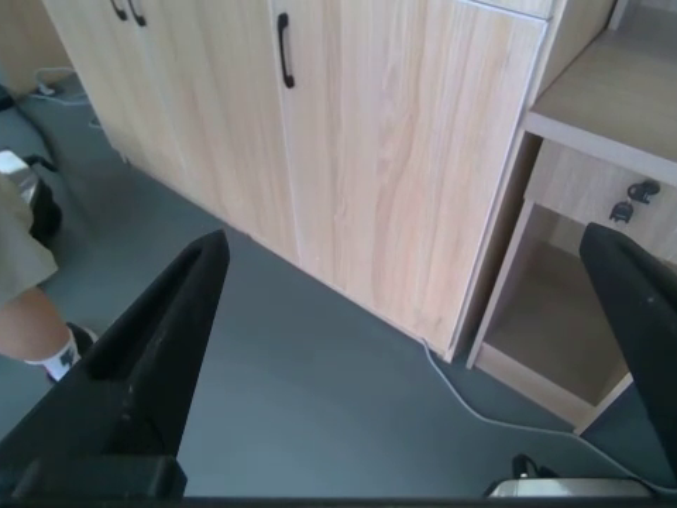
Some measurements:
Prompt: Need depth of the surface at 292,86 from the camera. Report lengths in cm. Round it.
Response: 78

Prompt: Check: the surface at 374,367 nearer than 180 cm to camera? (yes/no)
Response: Yes

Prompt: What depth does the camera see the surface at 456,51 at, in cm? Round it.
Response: 58

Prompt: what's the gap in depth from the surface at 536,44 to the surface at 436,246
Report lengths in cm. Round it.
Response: 29

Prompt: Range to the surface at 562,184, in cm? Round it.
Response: 61

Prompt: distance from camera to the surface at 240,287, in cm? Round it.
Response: 116

